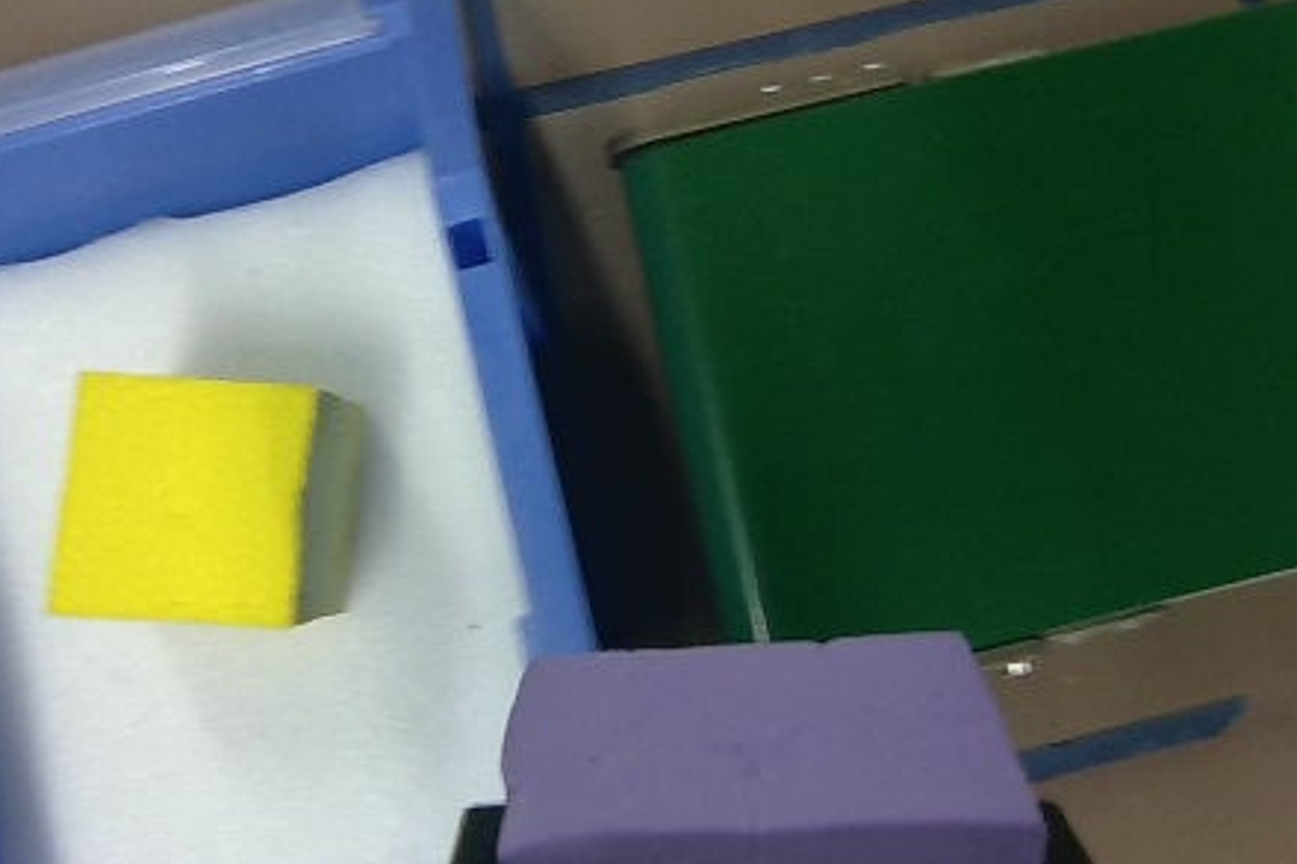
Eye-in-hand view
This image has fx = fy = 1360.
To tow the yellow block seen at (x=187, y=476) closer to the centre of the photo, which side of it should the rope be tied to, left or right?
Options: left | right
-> right
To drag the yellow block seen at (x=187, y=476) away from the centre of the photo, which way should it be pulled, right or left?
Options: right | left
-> left
